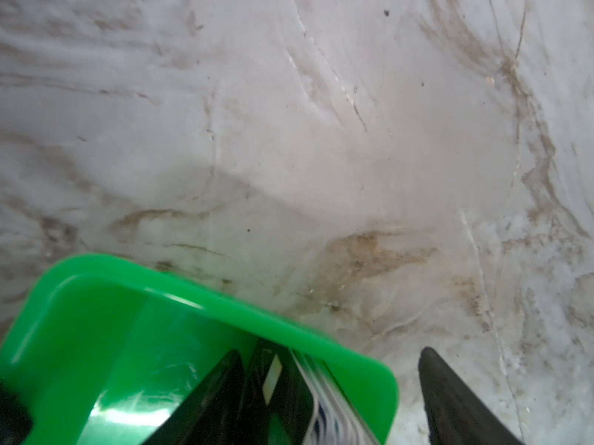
Query: What direction, left or right, puts the gripper in line with the green tray @ (138, 351)? Answer in a sentence.
Result: To bring the tool in line with the green tray @ (138, 351), nudge it left.
